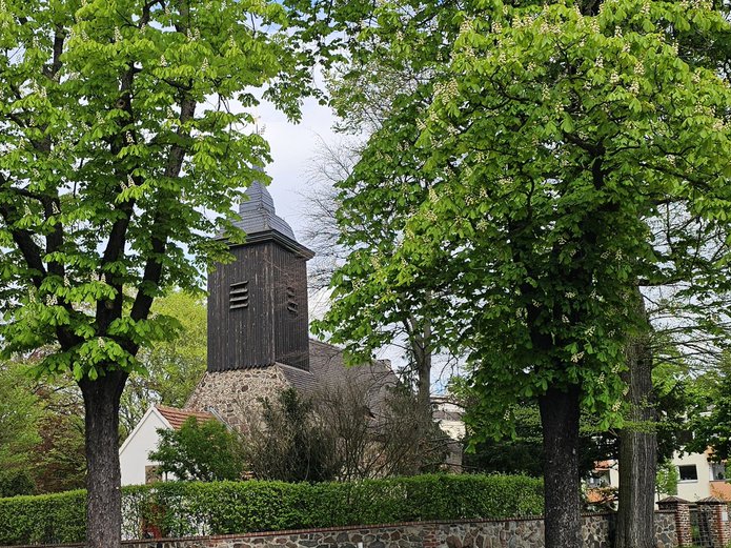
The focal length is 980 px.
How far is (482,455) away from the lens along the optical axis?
88.9ft

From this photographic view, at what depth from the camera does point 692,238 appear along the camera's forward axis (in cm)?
1449

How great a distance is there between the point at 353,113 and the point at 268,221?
11.8 m

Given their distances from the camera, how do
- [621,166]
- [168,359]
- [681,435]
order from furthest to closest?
1. [168,359]
2. [681,435]
3. [621,166]

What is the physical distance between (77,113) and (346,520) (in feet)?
32.0

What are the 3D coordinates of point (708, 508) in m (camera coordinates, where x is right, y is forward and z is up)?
(9.06, 25.95, -6.20)

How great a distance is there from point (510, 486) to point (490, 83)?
11.9 meters

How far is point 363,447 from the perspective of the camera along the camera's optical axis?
21.8 m

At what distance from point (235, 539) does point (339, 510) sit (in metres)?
2.20

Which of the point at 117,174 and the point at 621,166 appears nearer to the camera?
the point at 621,166

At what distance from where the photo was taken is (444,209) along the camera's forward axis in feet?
37.4

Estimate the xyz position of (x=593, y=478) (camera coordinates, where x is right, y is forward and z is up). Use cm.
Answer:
(709, 3054, -634)

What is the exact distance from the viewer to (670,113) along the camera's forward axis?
10.5 metres

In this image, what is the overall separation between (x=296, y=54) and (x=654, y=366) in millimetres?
8678

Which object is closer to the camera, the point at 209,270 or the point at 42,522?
the point at 209,270

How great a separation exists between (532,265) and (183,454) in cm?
1091

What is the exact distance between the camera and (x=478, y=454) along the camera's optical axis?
88.9ft

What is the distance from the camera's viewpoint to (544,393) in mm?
13273

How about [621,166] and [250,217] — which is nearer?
[621,166]

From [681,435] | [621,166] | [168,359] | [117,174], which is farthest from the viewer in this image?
[168,359]

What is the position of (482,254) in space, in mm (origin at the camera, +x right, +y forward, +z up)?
(1502, 12654, 257)

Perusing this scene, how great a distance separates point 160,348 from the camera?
4779 centimetres

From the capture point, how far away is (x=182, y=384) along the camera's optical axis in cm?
4844
